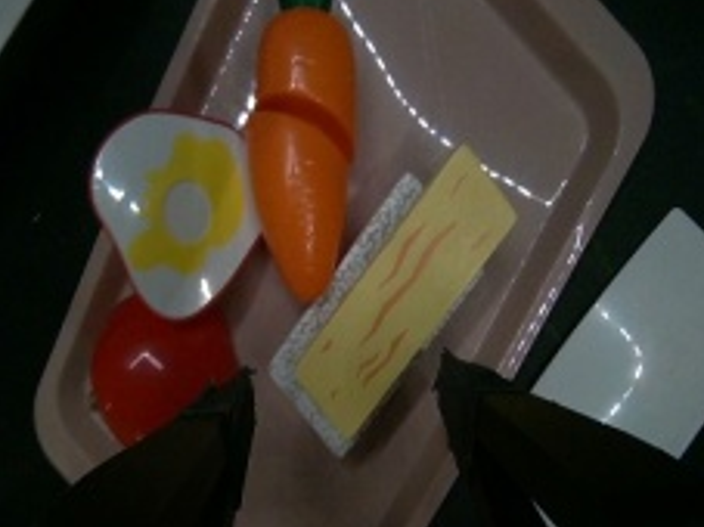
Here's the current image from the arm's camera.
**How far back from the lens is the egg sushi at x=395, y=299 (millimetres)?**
148

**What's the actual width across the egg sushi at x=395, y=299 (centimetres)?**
3.4

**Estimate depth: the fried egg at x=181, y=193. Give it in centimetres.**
16.0

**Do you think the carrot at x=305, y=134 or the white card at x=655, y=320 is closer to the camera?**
carrot

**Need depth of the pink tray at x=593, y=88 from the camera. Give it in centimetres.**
16.8

